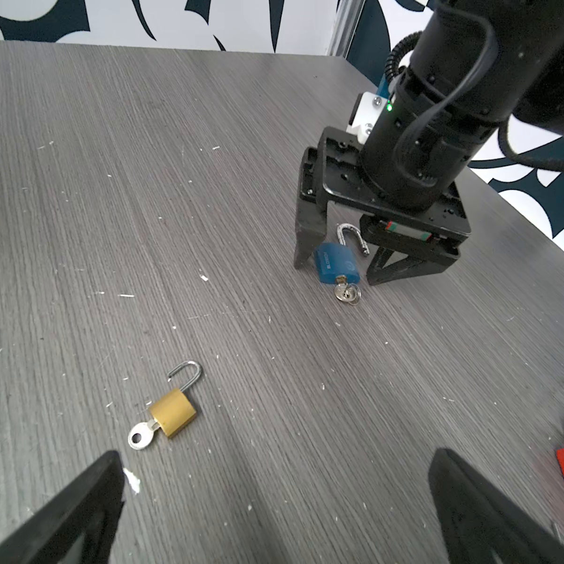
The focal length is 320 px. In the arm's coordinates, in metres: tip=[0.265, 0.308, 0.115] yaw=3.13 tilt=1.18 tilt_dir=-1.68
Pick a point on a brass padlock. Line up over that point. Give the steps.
Brass padlock: at (173, 412)
Going straight down, the gripper lands at: (235, 515)
Gap right in the image ≈ -0.042 m
Gap up in the image ≈ 0.045 m
Image right, in the arm's axes = (cos(yaw), sin(yaw)) = (cos(3.13), sin(3.13)) = (-1.000, 0.012)
Image up, in the arm's axes = (-sin(yaw), cos(yaw)) = (-0.012, -1.000)
Move = gap right × image right + gap up × image up = -0.042 × (-1.000, 0.012) + 0.045 × (-0.012, -1.000) = (0.041, -0.046) m
Goal = tip + move = (0.265, 0.308) + (0.041, -0.046) = (0.306, 0.262) m
Distance to move = √(0.041² + (-0.046)²) = 0.062 m
Lined up already (within 0.02 m)? 0.062 ≥ 0.02, so no
